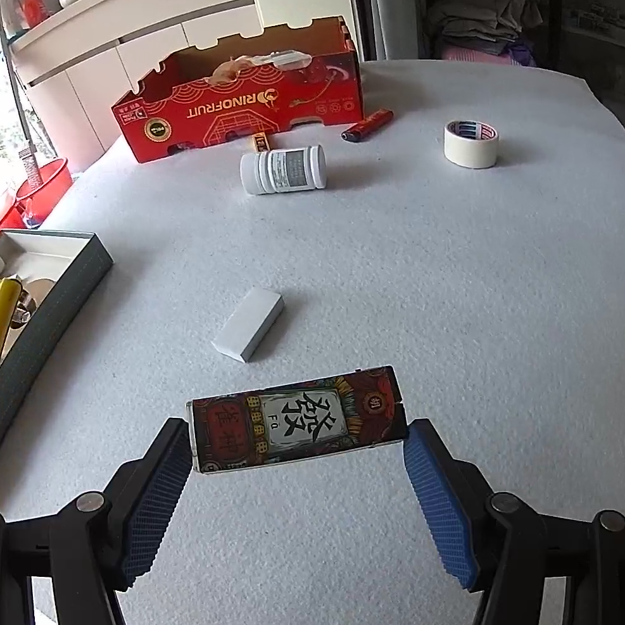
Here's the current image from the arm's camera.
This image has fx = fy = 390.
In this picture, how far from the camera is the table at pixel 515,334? Approximately 212 millimetres
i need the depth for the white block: Approximately 244 millimetres
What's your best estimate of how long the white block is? Approximately 52 millimetres
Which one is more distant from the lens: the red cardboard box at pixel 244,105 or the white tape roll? The red cardboard box
